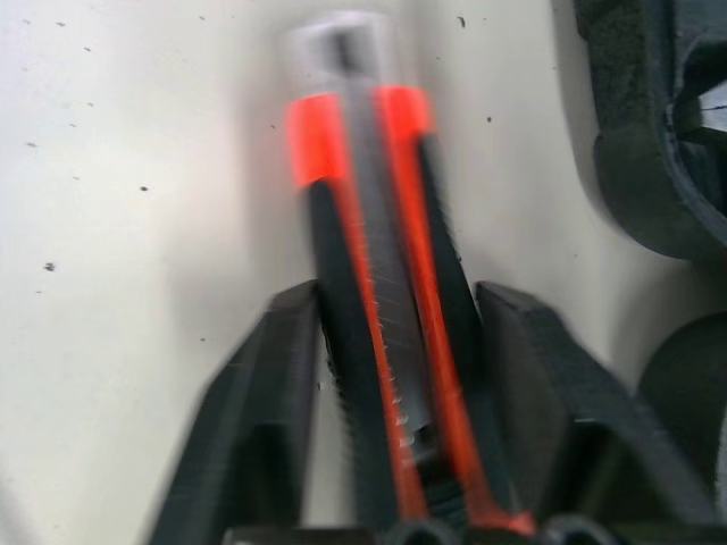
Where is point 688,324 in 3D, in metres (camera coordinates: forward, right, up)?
(0.117, 0.086, -0.014)

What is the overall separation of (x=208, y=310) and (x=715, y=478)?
4.15 inches

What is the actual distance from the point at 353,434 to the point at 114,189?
73 mm

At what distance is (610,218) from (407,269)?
0.199 feet

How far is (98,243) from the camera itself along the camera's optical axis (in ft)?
0.313

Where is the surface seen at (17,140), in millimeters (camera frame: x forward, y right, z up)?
(93, -73, 28)

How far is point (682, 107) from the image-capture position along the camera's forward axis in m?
0.094

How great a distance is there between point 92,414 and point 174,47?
81mm

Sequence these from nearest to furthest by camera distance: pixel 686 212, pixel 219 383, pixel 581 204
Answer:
1. pixel 219 383
2. pixel 686 212
3. pixel 581 204

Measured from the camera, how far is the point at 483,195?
0.105 metres

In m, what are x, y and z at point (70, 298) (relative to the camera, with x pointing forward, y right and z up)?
(0.094, -0.062, -0.006)

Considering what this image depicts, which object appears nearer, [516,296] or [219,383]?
[219,383]

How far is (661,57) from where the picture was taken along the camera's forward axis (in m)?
0.093

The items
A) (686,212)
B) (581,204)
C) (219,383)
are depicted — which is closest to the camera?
(219,383)

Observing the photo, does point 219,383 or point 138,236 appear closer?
point 219,383

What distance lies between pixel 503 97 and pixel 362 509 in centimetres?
9.9

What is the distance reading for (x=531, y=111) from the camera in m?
0.112

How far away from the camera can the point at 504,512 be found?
87 mm

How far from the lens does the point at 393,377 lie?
9.0 centimetres

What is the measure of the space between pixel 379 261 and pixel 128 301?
55 mm

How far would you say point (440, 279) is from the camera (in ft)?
0.311

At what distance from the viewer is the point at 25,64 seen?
0.303 ft
